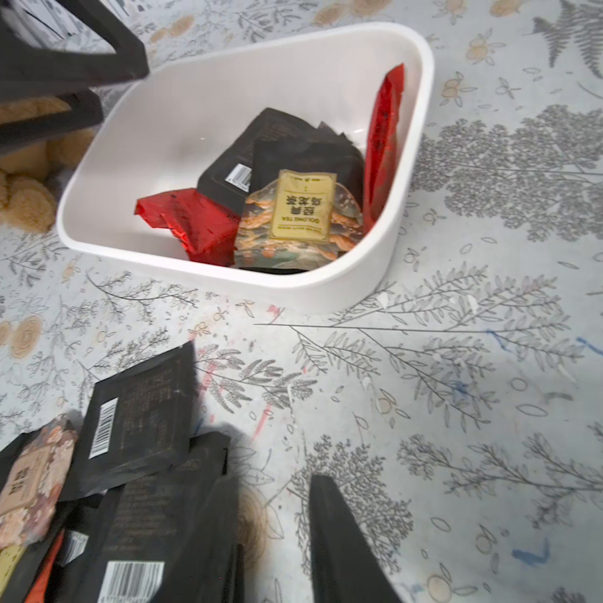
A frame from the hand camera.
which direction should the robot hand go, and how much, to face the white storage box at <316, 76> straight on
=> right: 27 mm; up: 113 mm
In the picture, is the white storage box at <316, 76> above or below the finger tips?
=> above
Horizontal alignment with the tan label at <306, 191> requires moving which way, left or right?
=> right
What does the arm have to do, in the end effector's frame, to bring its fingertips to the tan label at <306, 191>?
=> right: 19 mm; up: 50 mm; forward: 163 mm
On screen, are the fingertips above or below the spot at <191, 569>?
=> above
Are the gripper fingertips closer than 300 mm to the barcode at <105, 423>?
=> yep
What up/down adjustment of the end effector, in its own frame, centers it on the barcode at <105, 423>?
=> down: 82 mm
